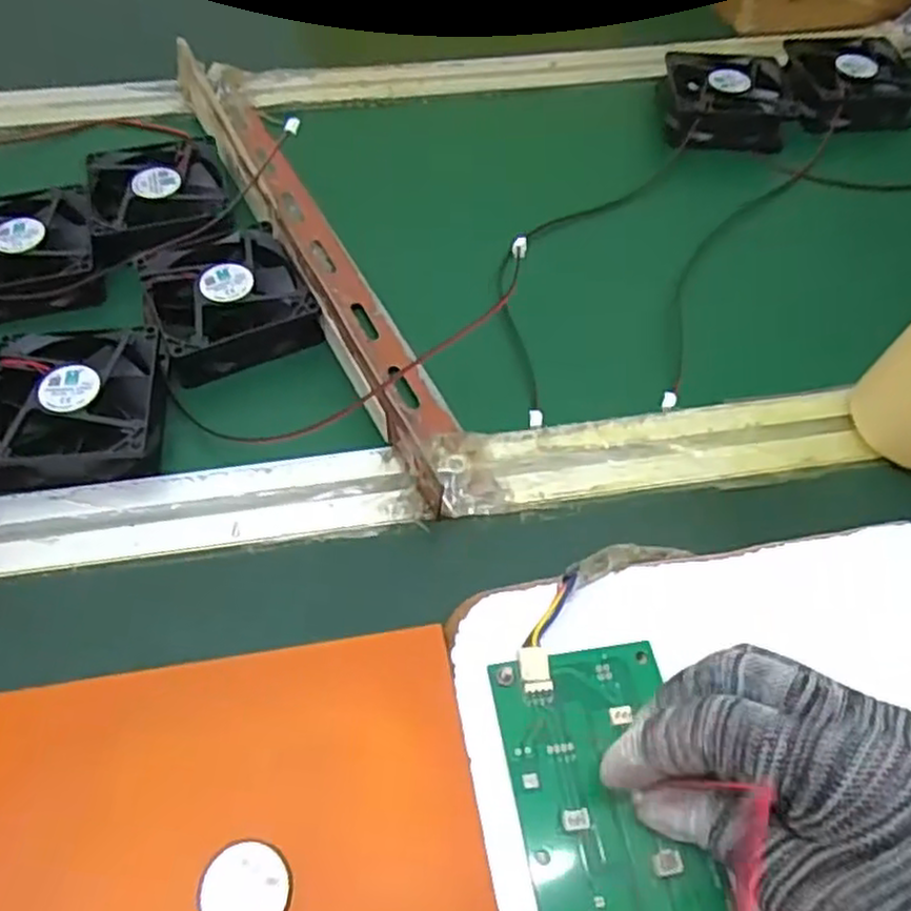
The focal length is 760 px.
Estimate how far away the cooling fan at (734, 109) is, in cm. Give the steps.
Opposite edges: (658, 102), (792, 102)
True span ≈ 9.3 cm
Apparent span = 792 − 658 = 134 px
Depth = focal length × true span / apparent span = 760 × 9.3 / 134 = 52.7 cm
